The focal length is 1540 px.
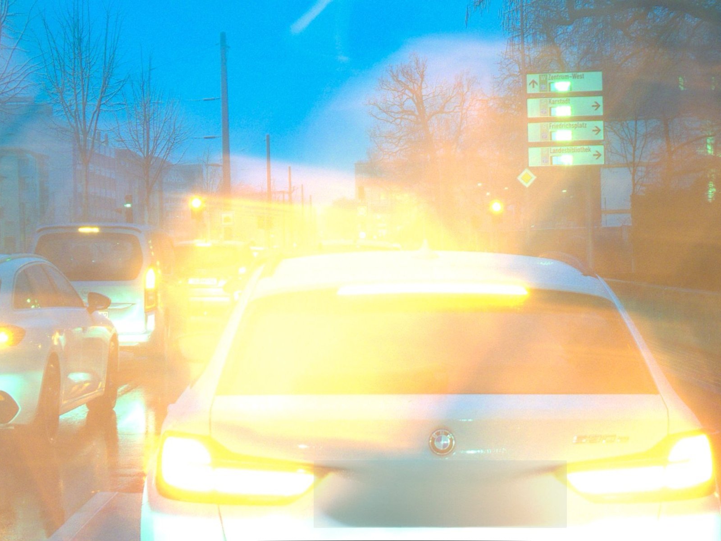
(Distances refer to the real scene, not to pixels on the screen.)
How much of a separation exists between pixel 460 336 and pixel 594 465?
50 cm

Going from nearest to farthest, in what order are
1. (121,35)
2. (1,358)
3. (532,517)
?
(532,517), (1,358), (121,35)

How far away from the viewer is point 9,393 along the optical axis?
34.7 feet

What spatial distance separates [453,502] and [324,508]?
0.35 m

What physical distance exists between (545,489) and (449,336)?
0.51 metres

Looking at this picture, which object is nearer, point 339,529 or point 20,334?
point 339,529

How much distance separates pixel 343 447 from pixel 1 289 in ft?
22.5

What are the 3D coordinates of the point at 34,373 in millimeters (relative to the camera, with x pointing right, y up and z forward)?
(-2272, -717, 10804)

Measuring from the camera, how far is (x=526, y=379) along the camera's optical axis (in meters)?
4.30

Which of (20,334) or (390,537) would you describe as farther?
(20,334)

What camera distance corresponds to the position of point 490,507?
4.22m

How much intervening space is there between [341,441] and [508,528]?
513mm

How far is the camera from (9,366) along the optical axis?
34.9ft

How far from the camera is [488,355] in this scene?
4273mm

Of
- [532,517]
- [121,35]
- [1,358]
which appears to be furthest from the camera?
[121,35]

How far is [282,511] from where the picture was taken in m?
4.26

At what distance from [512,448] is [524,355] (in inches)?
10.1

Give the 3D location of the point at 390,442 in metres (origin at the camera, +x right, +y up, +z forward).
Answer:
(0.08, -0.47, 4.25)

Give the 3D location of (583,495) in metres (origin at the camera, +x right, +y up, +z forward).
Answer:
(0.61, -0.61, 4.22)

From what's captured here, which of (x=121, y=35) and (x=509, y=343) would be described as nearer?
(x=509, y=343)

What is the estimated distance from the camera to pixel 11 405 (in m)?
10.6

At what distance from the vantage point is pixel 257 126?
61.2 meters

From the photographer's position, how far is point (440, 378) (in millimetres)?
4273
